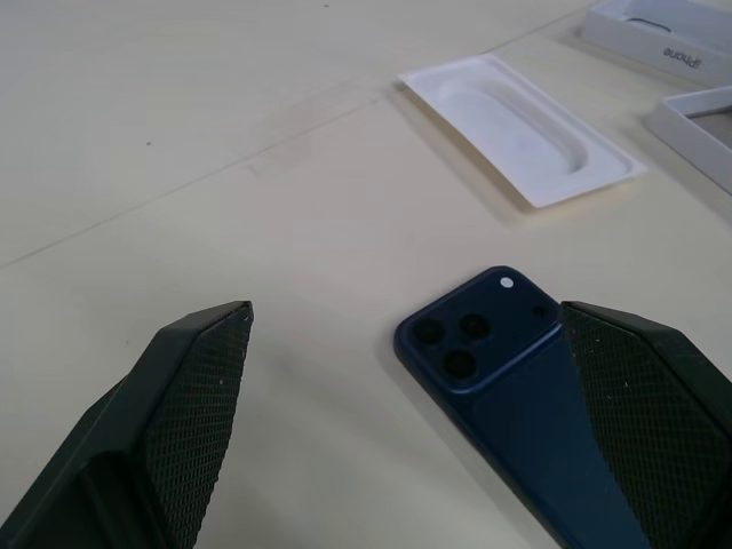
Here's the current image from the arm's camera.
Q: Now determine: the spot at (617,198) or the spot at (583,52), which is farther from the camera?
A: the spot at (583,52)
Q: Does the spot at (635,470) lie beyond 4 cm of the camera?
A: yes
Q: What depth would a depth sensor at the camera report for the spot at (590,325), in centimetres?
A: approximately 9 cm
Q: How far does the camera sit from the spot at (631,478), in centimetres?
A: approximately 8 cm
Q: Which object lies further away from the lens, the spot at (424,429) or the spot at (189,400)?
A: the spot at (424,429)
Q: Measure how far the spot at (590,325) and the spot at (424,429) are from each other. Answer in centimetres.
A: approximately 10 cm
